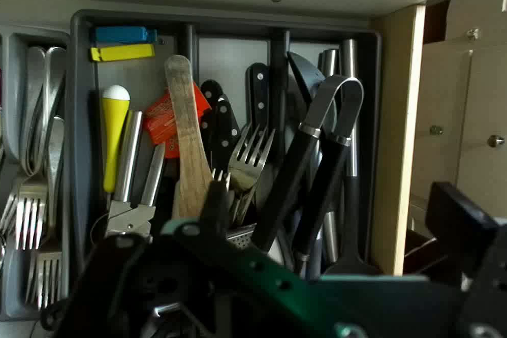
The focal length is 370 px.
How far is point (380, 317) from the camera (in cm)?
8.3
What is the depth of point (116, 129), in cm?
40.2
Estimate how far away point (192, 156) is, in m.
0.402
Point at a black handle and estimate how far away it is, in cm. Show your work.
Location: (326, 183)
Edge pixels: (304, 255), (336, 142)
Apparent size = sqrt((336 - 304)**2 + (255 - 142)**2) = 117 px
True size ~ 13.2 cm
Depth = focal length * true size / apparent size = 370 * 13.2 / 117 = 41.7 cm
